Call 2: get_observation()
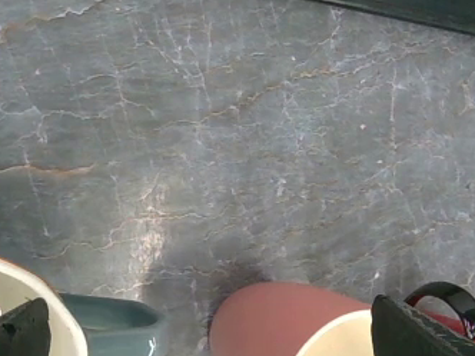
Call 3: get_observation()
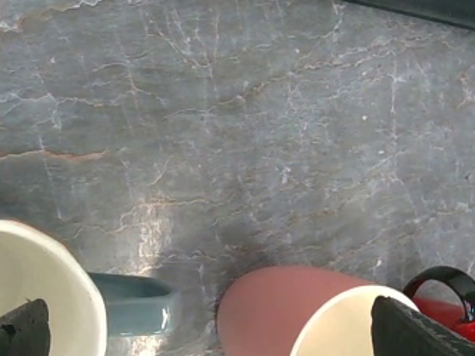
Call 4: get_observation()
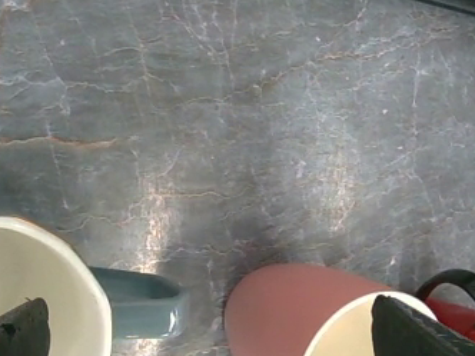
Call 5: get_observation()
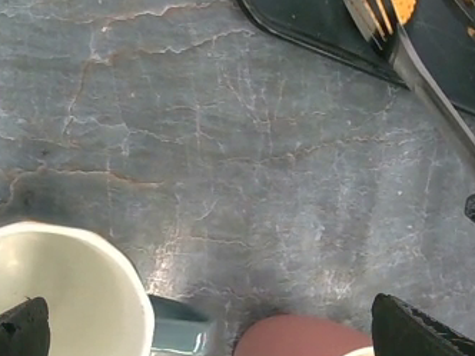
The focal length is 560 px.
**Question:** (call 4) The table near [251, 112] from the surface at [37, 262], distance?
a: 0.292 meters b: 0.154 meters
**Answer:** b

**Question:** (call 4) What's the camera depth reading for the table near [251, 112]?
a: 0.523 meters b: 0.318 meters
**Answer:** b

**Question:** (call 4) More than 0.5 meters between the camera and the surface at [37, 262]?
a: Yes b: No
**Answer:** b

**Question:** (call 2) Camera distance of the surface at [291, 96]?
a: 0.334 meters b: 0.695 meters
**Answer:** a

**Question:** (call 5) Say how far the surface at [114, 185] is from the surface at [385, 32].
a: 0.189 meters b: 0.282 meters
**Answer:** a

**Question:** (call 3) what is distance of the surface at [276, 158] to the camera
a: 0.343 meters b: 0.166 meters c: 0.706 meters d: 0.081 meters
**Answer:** a

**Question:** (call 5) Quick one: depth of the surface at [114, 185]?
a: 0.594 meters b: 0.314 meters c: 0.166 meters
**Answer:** b

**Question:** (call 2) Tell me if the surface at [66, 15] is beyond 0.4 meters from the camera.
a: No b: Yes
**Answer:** a

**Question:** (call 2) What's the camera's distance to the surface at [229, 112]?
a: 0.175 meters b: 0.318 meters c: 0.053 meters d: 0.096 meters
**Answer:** b

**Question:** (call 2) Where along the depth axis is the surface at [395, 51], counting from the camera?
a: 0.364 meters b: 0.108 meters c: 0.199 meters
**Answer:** a

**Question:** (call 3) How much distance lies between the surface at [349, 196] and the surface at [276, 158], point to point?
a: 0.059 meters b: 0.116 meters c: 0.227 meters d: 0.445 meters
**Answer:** a

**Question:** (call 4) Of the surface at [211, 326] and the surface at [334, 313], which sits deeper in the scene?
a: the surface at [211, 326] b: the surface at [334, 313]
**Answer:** a

